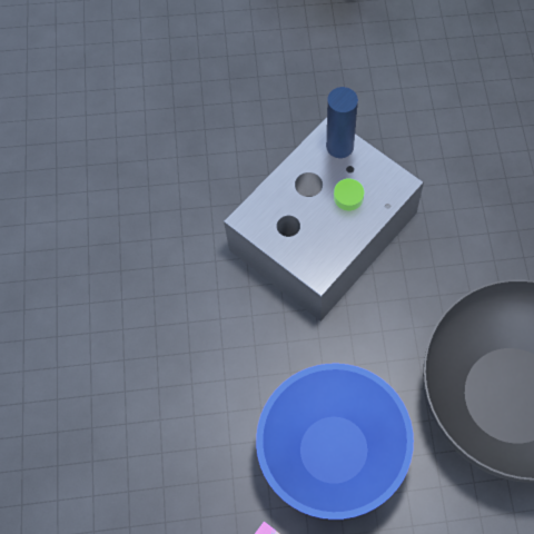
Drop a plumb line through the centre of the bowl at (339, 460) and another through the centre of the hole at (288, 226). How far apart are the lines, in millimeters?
170 millimeters
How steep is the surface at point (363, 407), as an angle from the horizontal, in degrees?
51°
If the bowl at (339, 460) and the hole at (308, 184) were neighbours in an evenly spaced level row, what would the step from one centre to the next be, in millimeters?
205 millimeters
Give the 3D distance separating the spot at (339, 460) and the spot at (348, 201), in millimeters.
200 millimeters
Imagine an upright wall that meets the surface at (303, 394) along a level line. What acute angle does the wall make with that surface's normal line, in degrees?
54°
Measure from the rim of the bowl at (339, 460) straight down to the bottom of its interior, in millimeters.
36 millimeters
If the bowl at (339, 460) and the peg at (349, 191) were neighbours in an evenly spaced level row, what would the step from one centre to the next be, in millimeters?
193 millimeters
